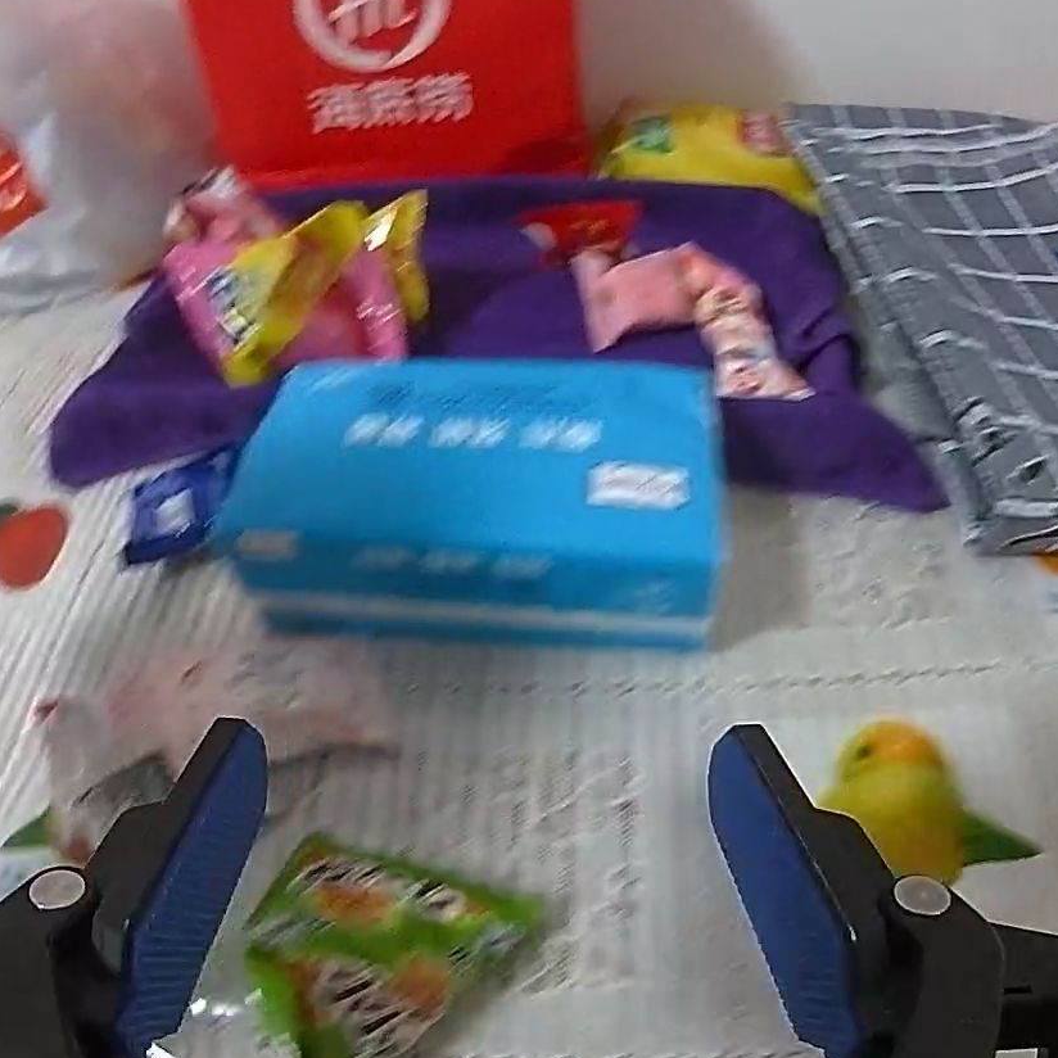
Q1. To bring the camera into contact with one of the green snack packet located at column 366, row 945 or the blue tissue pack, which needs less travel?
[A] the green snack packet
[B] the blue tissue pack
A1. [A]

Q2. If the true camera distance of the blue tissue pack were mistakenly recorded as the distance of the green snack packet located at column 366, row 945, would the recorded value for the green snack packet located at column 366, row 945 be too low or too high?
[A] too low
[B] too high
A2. [B]

